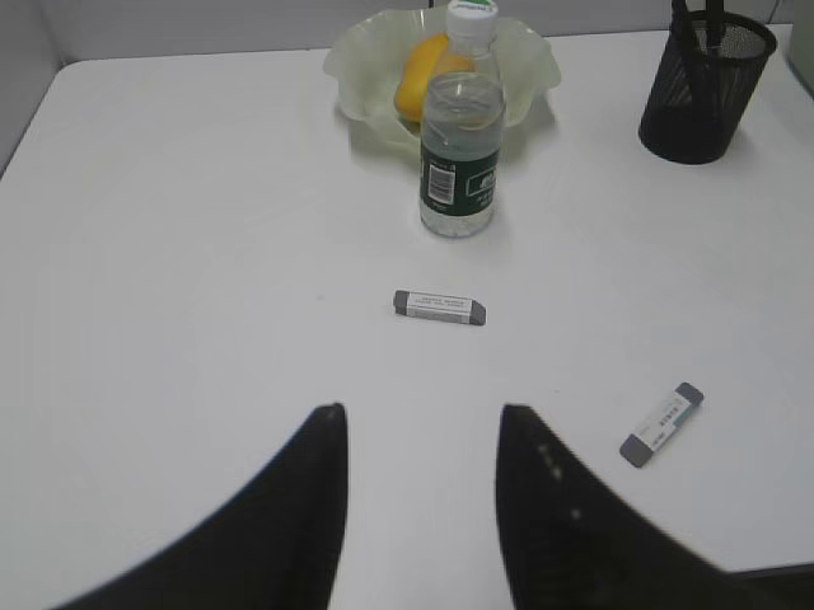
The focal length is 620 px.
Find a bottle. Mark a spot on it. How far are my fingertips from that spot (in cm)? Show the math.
Where the fingertips would meet: at (421, 466), depth ≈ 12.0 cm
Bottle: at (462, 115), depth ≈ 41.3 cm
Ahead = object depth - fingertip depth = 41.3 - 12.0 = 29.3 cm
Right of the fingertips ≈ 3.4 cm
Down from the fingertips ≈ -14.5 cm
Straight-line distance = sqrt(ahead^2 + right^2 + down^2) = sqrt(29.3^2 + 3.4^2 + (-14.5)^2) = 32.9 cm
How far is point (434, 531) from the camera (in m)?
0.342
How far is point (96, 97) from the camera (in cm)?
62.3
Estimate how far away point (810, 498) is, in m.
0.353
